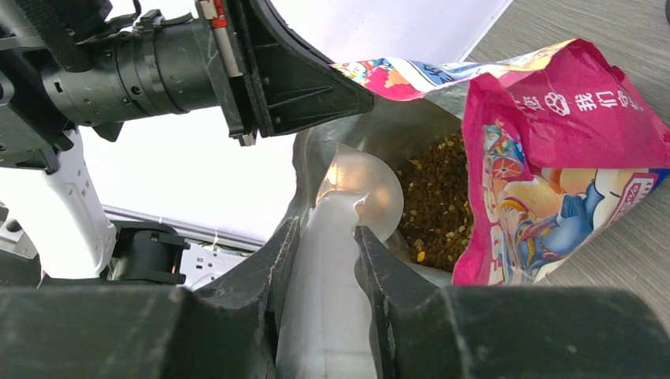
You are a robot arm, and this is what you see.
[request] What's the z-distance of the scoop seen at x=356, y=189 from the camera in centimeters? A rough figure will do.
[reply] approx. 18 cm
[request] What's nearer the camera in this picture, the spot at x=637, y=160 or the spot at x=97, y=66?
[reply] the spot at x=97, y=66
[request] distance the scoop seen at x=356, y=189 and the spot at x=636, y=330
Give it in centimeters. A rough figure will do.
[reply] approx. 15 cm
[request] Farther one, the spot at x=191, y=277 or the spot at x=561, y=132?
[reply] the spot at x=191, y=277
[request] Give me the depth of the spot at x=400, y=88. Give it in centimeters. A rough figure will do.
[reply] approx. 22 cm
[request] Camera distance of the spot at x=525, y=131 in centimeters? A rough figure will do.
[reply] approx. 21 cm
[request] From the camera, how far is the spot at x=636, y=330 in centimeters? A rough figure will do.
[reply] approx. 3 cm
